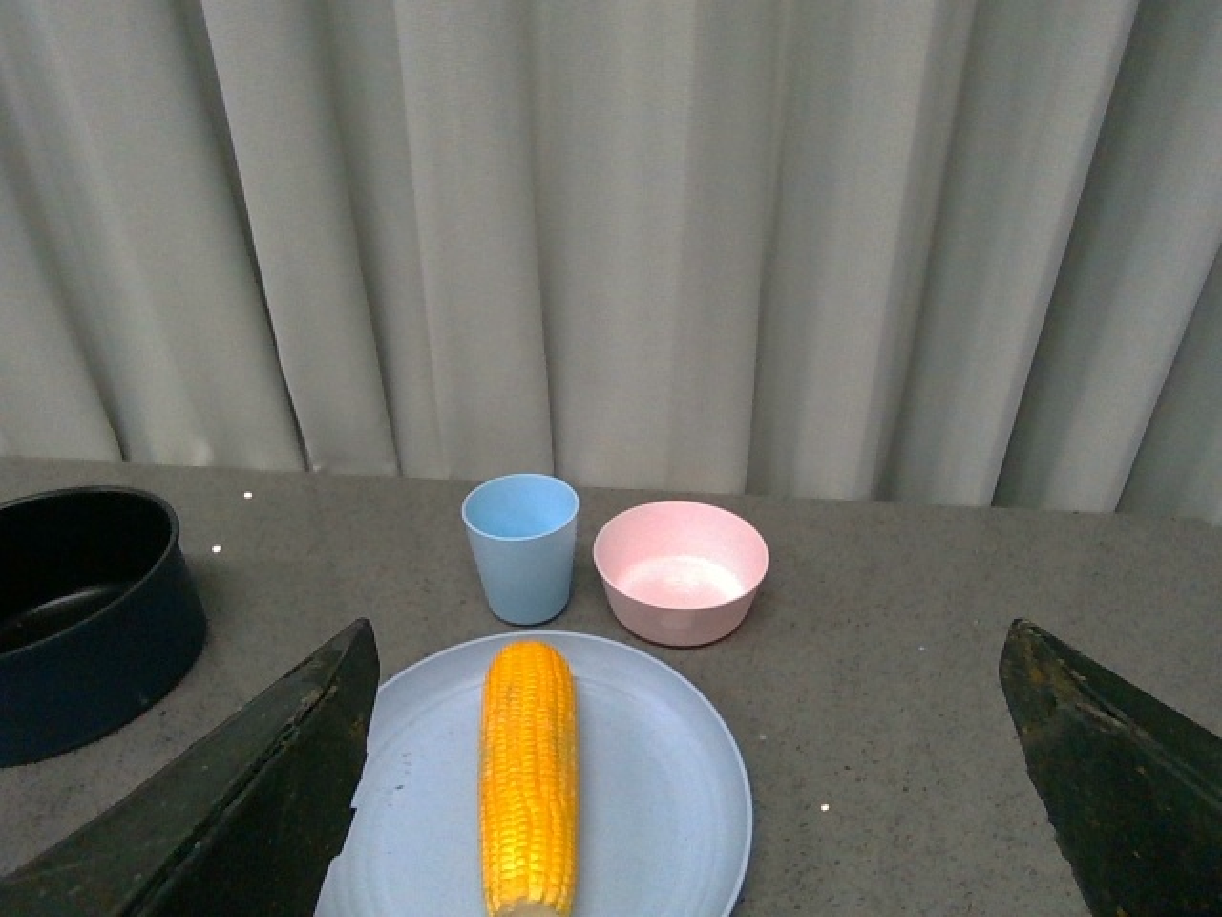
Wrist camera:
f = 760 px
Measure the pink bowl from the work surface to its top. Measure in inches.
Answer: 1.8
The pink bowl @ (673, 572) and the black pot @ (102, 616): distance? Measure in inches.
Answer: 14.3
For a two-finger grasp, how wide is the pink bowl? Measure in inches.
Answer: 4.5
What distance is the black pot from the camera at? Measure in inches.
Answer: 16.4
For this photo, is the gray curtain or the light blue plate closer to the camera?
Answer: light blue plate
